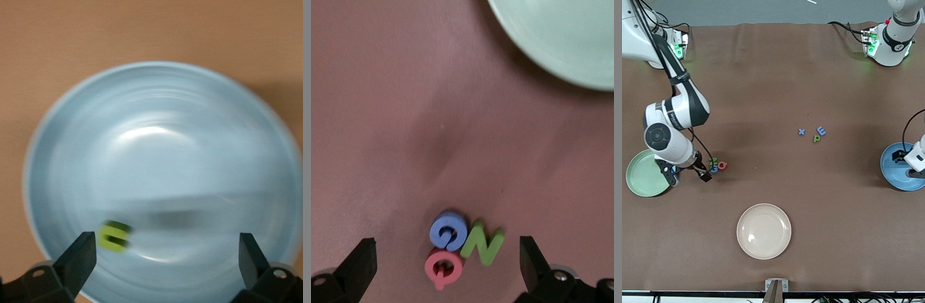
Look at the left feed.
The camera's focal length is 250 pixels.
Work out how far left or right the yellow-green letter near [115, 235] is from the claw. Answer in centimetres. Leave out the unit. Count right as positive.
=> -4.3
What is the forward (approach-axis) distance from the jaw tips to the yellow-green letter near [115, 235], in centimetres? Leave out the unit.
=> 3.1
